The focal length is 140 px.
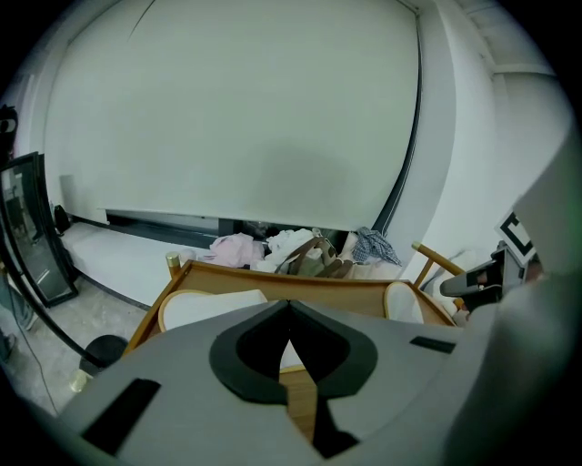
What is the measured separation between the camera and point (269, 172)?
0.55 meters

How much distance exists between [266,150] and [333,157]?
29.5cm

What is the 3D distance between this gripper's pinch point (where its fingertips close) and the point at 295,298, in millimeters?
158

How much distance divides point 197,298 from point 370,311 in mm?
324

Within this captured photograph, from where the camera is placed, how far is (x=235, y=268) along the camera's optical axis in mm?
265

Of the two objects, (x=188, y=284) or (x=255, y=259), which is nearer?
(x=188, y=284)

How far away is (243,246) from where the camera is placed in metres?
0.62

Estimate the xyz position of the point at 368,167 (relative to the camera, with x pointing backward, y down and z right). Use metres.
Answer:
(-0.600, -0.338, 0.415)

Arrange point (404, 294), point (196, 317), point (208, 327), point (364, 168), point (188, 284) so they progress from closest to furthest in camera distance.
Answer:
point (208, 327)
point (196, 317)
point (188, 284)
point (404, 294)
point (364, 168)

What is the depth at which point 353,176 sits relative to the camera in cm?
61.3

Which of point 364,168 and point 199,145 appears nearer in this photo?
point 199,145

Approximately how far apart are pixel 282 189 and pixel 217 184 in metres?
0.28

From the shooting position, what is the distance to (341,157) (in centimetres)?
55.9

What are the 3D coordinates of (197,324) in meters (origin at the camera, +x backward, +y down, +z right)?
(-0.063, 0.053, -0.052)

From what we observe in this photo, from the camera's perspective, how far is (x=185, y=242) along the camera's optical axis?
704 millimetres

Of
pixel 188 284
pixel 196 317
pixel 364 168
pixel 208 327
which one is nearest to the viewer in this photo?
pixel 208 327

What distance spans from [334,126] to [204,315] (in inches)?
28.73

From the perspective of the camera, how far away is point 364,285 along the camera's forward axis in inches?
12.51

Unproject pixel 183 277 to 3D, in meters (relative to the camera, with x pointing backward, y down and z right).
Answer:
(-0.215, 0.081, -0.195)

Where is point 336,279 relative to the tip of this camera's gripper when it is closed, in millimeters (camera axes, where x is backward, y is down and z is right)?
(-197, 56, 108)

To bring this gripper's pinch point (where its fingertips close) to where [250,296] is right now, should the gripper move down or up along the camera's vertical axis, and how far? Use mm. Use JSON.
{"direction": "down", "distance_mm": 27}

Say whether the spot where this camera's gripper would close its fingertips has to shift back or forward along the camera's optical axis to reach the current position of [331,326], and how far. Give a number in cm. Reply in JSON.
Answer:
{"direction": "back", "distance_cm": 4.5}

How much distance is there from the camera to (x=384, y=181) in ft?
2.14

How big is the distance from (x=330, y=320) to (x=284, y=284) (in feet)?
0.70

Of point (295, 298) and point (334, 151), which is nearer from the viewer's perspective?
point (295, 298)

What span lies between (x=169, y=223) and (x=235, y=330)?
3.518 feet

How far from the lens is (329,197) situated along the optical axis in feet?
2.14
